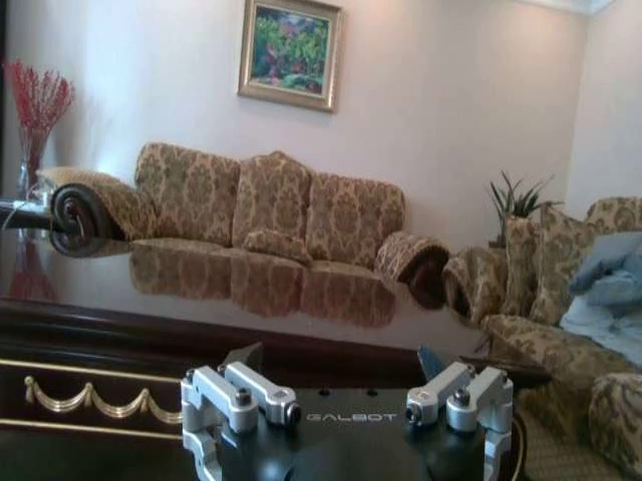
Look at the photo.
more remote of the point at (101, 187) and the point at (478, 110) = the point at (478, 110)
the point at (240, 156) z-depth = 275 cm
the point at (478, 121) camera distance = 290 cm
